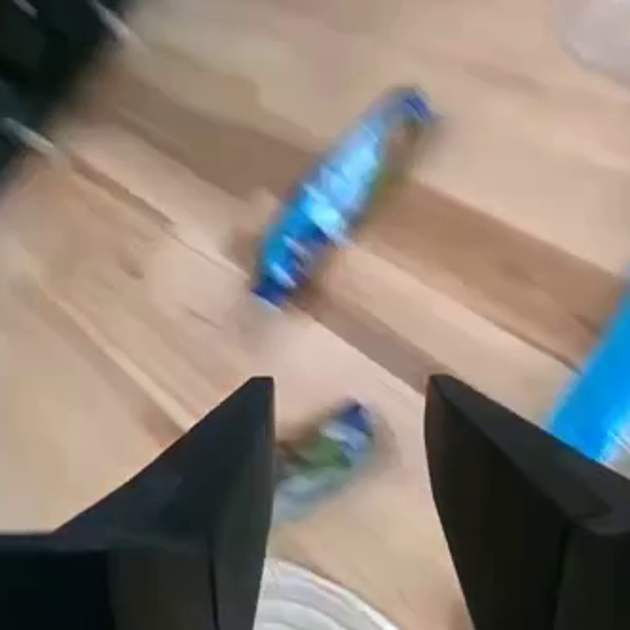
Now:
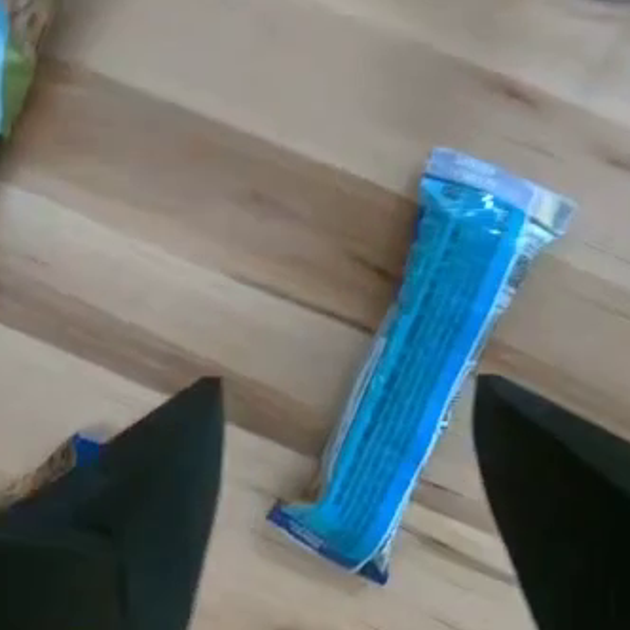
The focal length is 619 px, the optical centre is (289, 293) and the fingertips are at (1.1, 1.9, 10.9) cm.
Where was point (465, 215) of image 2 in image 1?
out of view
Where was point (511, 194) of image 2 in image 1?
out of view
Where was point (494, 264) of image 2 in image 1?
out of view
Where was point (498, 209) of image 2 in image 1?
out of view
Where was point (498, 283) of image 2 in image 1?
out of view
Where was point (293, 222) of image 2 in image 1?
[531, 285]
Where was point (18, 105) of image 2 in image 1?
[373, 194]
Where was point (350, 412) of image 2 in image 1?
[549, 414]
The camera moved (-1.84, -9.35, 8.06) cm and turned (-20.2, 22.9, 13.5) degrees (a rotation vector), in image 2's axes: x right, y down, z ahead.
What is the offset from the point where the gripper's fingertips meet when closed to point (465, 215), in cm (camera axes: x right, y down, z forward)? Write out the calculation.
Same point in image 1: out of view, so can't triangulate
Depth ≈ 18.0 cm
Right of the camera = (x - centre x) * depth / focal length = (465 - 289) * 18.0 / 619 = 5.1 cm
Down from the camera = (y - centre y) * depth / focal length = (215 - 293) * 18.0 / 619 = -2.3 cm
Offset = (right, down, depth) - fingertips = (5.1, -2.3, 18.0) - (1.1, 1.9, 10.9) = (4.0, -4.2, 7.1) cm
Would closing now pinch that exact spot? no
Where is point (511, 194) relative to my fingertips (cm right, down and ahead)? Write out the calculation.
Same point in image 1: out of view, so can't triangulate
Depth ≈ 18.2 cm
Right of the camera = (x - centre x) * depth / focal length = (511 - 289) * 18.2 / 619 = 6.5 cm
Down from the camera = (y - centre y) * depth / focal length = (194 - 293) * 18.2 / 619 = -2.9 cm
Offset = (right, down, depth) - fingertips = (6.5, -2.9, 18.2) - (1.1, 1.9, 10.9) = (5.4, -4.8, 7.3) cm
Would closing now pinch that exact spot? no
